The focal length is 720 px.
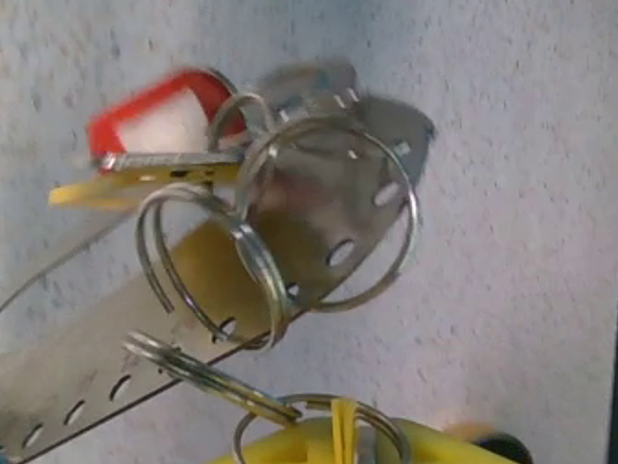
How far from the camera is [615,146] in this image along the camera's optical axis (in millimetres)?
561

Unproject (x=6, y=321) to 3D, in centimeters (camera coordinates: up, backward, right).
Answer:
(-3.4, -28.4, -11.5)

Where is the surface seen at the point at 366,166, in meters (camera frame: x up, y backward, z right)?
(0.010, -0.108, 0.009)

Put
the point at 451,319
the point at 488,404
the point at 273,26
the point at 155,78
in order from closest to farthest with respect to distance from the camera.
the point at 155,78
the point at 273,26
the point at 451,319
the point at 488,404

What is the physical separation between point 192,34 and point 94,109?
56 millimetres

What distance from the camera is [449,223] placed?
442 mm

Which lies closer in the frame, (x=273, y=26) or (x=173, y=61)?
(x=173, y=61)

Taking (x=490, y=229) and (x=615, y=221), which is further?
(x=615, y=221)

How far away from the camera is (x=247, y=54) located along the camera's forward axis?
33.5 cm

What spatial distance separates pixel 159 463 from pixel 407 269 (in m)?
0.173

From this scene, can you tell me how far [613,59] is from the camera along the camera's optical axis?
0.544 metres

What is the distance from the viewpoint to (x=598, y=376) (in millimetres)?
585

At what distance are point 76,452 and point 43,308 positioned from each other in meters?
0.064

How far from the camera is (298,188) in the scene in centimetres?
10.8

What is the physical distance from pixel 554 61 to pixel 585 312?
0.200 m

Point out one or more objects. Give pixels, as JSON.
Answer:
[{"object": "perforated metal strip", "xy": [74, 336]}, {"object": "keyring", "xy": [313, 446]}, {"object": "keys", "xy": [155, 129]}]

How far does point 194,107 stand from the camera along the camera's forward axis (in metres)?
0.122

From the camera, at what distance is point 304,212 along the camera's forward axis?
0.108 meters
